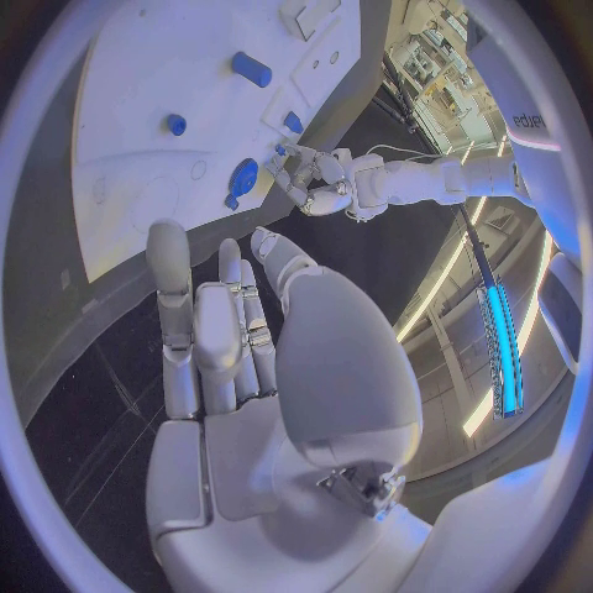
Give me the range from the camera to pixel column 325, row 126. Tell me briefly. Answer: The estimated depth of pixel column 325, row 126 from the camera is 384 mm.
Give me the range from the camera to pixel column 382, row 272. Tell me briefly. Answer: The estimated depth of pixel column 382, row 272 from the camera is 924 mm.
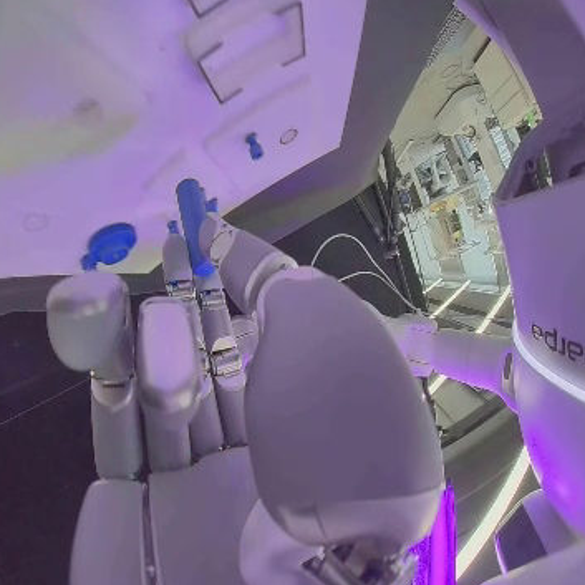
Give me the range from the camera to pixel column 145, row 269. Tell me briefly. Answer: The estimated depth of pixel column 145, row 269 from the camera is 366 mm.
Give me the range from the camera to pixel column 123, row 249. Tell me briefly. Answer: The estimated depth of pixel column 123, row 249 from the camera is 222 mm.
